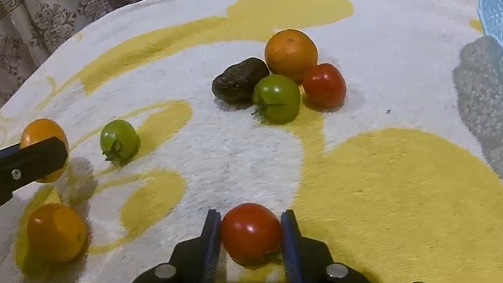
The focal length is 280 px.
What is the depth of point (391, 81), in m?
0.17
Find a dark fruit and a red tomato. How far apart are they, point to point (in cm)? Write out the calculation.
Dark fruit: pixel (239, 79), depth: about 17.7 cm
Red tomato: pixel (324, 86), depth: about 16.2 cm
Offset in the image plane: about 5.2 cm
Depth offset = 17.7 - 16.2 = 1.5 cm
Straight-line distance = sqrt(offset in the image plane^2 + depth offset^2) = sqrt(5.2^2 + 1.5^2) = 5.4 cm
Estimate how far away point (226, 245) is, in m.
0.12
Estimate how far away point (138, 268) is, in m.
0.13
